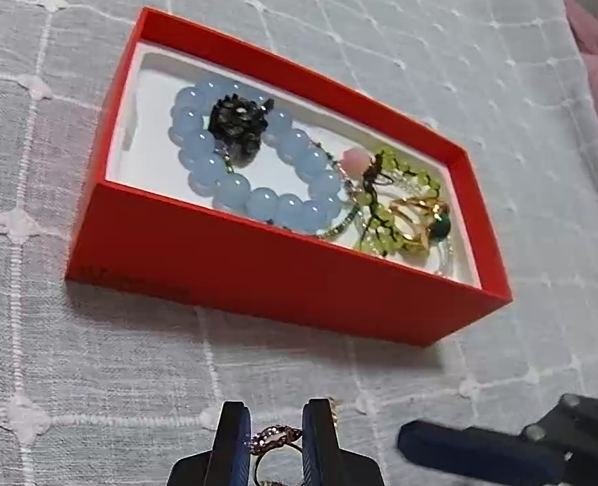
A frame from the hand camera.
The camera sees point [394, 309] at a depth of 20 centimeters.
Taking depth into account, point [126, 451] and point [347, 272] are 10 centimeters apart.
The camera's distance to point [376, 52] is greater than its distance to point [233, 59] by 20 centimeters.
Measured from the camera, the closer of point [312, 215] and point [126, 451] is point [126, 451].
